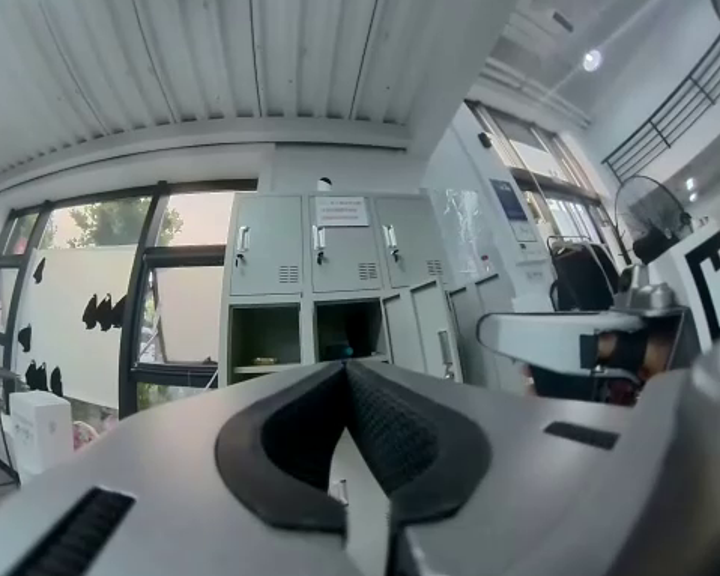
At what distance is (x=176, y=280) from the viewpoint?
1.360 metres

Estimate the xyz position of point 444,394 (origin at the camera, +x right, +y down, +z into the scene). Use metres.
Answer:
(0.031, 0.040, 0.080)

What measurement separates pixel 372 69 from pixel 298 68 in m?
0.515

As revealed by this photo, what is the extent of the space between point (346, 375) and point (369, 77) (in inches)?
74.25

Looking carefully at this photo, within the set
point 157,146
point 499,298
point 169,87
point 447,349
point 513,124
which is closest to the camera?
point 447,349

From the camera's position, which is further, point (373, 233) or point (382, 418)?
point (373, 233)

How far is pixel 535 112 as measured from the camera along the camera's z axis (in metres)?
3.142

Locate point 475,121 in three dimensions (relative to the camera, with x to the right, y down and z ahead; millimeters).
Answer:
(1521, -2064, 2268)

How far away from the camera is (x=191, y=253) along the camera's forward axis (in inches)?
52.74

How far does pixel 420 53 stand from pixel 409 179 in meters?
0.944

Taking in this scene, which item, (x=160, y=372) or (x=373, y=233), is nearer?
(x=373, y=233)

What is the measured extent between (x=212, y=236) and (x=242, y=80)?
1.165 m

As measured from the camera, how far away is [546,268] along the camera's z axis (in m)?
1.763

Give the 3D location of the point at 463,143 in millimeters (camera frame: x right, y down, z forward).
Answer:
(1127, -1489, 2006)

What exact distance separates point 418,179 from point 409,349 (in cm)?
145.5

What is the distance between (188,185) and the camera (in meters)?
1.497

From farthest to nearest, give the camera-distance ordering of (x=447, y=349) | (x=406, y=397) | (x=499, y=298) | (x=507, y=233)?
1. (x=507, y=233)
2. (x=499, y=298)
3. (x=447, y=349)
4. (x=406, y=397)

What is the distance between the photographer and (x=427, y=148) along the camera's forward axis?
5.472ft

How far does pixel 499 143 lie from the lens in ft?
8.947

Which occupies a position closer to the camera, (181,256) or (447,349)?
(447,349)

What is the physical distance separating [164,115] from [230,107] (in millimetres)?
558

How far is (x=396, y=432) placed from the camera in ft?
0.257

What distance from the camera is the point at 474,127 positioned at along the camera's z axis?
7.196 ft
